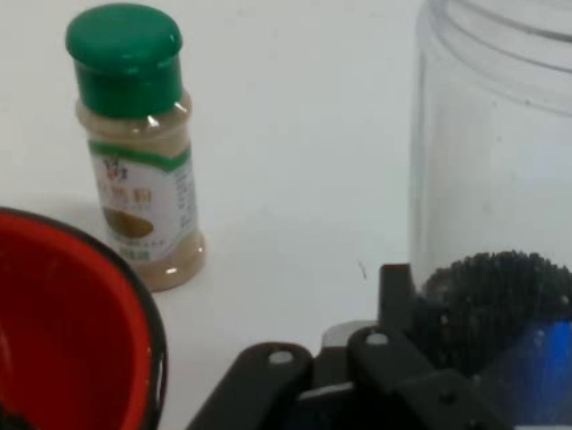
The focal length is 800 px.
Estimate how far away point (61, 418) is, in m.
0.26
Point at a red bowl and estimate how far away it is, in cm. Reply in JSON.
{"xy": [60, 344], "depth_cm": 25.7}
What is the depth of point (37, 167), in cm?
37.8
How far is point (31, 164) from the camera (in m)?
0.38
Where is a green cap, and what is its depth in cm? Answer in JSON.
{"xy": [127, 63], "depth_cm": 26.0}
